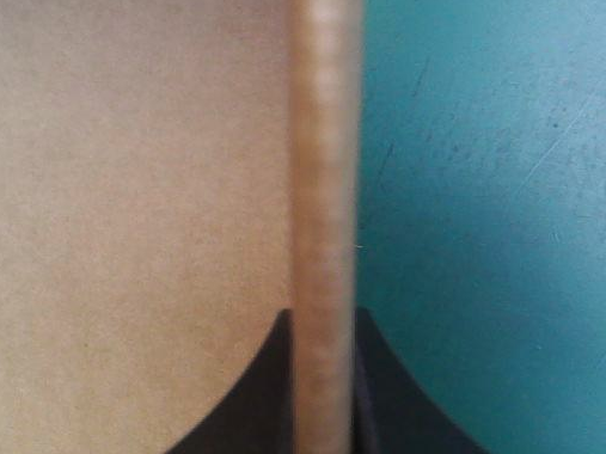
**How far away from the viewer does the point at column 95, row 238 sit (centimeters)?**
13.3 centimeters.

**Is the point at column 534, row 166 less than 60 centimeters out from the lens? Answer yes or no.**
Yes.

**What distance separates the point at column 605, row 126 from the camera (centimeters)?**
29.5 centimeters.

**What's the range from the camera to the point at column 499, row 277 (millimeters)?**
308 millimeters.

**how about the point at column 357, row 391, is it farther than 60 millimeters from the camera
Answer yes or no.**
Yes.

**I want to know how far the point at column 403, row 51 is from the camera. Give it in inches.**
13.6 inches.

